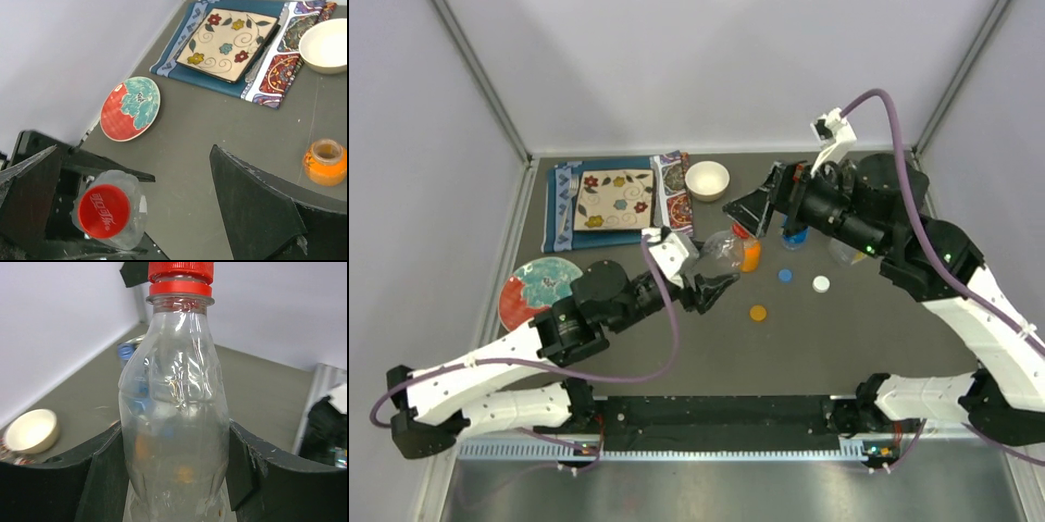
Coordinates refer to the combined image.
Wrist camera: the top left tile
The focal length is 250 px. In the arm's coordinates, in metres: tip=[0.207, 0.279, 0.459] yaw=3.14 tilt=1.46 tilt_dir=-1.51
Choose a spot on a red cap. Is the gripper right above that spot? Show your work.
Red cap: pixel (103, 210)
Where the gripper would land: (258, 235)
Error right in the picture ≈ -0.021 m
Error up in the picture ≈ -0.032 m, ignoring height (the point only appears above the landing spot because of the viewpoint)
Picture right, in the arm's axes = (cos(yaw), sin(yaw)) = (cos(3.14), sin(3.14)) = (-1.000, 0.002)
Picture up, in the arm's axes = (-sin(yaw), cos(yaw)) = (-0.002, -1.000)
Move = error right · picture right + error up · picture up = -0.021 · (-1.000, 0.002) + (-0.032) · (-0.002, -1.000) = (0.021, 0.032) m
Goal = tip + move = (0.207, 0.279) + (0.021, 0.032) = (0.228, 0.311) m
Length of the move = √(0.021² + 0.032²) = 0.038 m
Lined up (within 0.02 m)? 0.038 ≥ 0.02, so no
